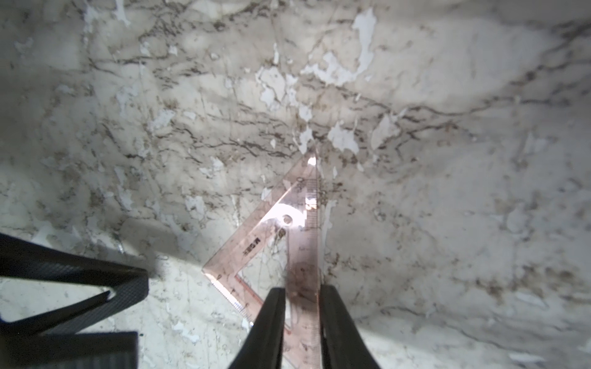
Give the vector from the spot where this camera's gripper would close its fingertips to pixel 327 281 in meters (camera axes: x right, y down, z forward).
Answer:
(0.014, -0.008, 0.001)

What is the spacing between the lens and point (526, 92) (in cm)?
6.6

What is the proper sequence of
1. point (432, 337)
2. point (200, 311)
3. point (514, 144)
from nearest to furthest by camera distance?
point (514, 144), point (432, 337), point (200, 311)

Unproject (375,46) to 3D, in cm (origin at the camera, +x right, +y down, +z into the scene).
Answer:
(2.7, -4.4, 7.2)

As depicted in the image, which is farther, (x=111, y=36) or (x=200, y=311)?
(x=200, y=311)

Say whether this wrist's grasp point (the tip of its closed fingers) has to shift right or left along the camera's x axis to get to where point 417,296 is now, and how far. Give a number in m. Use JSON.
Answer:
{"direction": "right", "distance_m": 0.051}

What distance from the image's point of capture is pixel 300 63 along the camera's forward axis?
78 millimetres

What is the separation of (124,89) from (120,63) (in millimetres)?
11

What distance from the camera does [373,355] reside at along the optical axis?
9.9 centimetres

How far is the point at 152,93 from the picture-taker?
9.4 cm

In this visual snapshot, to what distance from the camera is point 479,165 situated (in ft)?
0.240

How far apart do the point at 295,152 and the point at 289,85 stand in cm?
2.4

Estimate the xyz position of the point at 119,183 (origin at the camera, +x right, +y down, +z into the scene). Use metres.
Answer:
(-0.094, 0.000, 0.110)

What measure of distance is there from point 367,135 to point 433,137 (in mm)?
23

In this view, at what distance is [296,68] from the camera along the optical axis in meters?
0.079

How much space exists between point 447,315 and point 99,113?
0.183 meters

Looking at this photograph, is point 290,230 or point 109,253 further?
point 109,253

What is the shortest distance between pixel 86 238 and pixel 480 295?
0.205 m

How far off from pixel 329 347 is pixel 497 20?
107 mm

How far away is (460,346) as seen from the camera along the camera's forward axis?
89 millimetres

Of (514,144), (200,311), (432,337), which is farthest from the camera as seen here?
(200,311)

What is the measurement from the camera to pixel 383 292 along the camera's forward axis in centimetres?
9.1

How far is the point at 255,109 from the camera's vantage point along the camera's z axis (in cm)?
8.6

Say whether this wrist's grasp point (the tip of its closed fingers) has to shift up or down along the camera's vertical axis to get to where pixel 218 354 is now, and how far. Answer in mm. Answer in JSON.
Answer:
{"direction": "down", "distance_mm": 43}

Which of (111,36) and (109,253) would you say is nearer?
(111,36)

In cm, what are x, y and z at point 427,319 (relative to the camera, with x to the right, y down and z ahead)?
(5.6, 5.5, 9.0)

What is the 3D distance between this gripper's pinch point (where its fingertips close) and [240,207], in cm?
4.8
